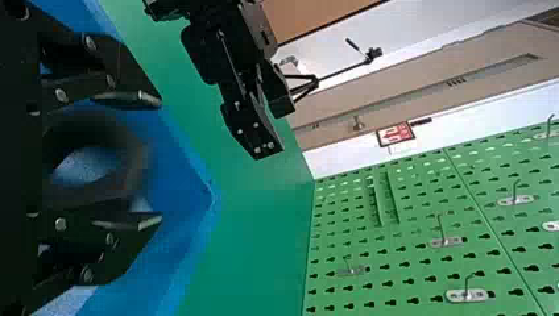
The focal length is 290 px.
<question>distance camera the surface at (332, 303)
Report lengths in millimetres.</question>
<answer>about 721 millimetres</answer>
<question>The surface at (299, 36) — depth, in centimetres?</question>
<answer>about 250.2 centimetres</answer>
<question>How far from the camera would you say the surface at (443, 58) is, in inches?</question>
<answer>about 78.4 inches</answer>
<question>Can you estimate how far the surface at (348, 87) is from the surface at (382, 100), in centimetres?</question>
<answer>about 48.5 centimetres</answer>
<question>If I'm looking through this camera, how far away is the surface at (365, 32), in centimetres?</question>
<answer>about 249.7 centimetres</answer>
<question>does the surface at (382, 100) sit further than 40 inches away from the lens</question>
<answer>yes</answer>
